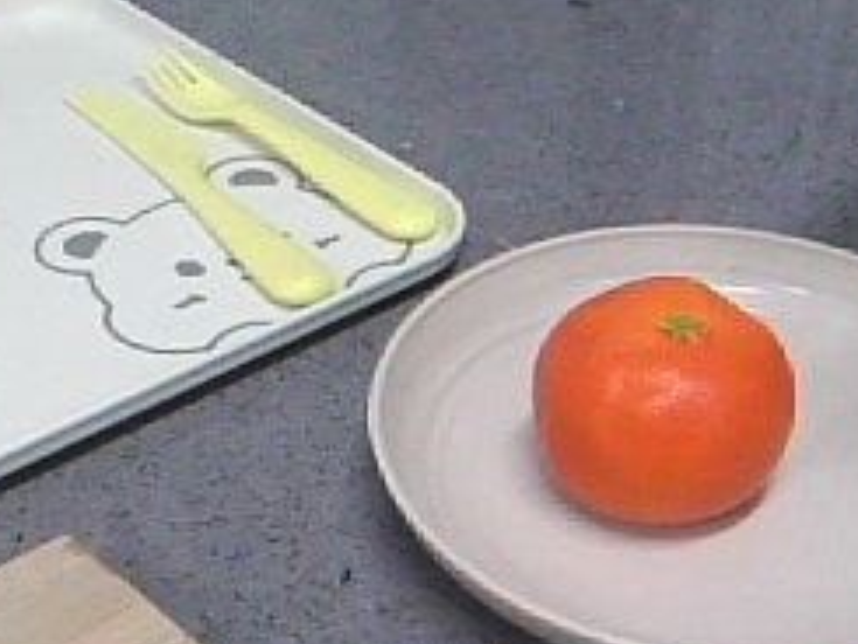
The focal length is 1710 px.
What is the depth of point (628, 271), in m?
0.55
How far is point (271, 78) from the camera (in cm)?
68.6
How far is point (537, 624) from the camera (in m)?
0.43
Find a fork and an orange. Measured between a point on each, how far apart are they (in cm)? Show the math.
Fork: at (397, 211), depth ≈ 59.2 cm
Orange: at (663, 386), depth ≈ 44.7 cm
Difference across the image ≈ 10.3 cm
Depth difference = 59.2 - 44.7 = 14.5 cm
Total distance = √(difference across the image² + depth difference²) = √(10.3² + 14.5²) = 17.8 cm
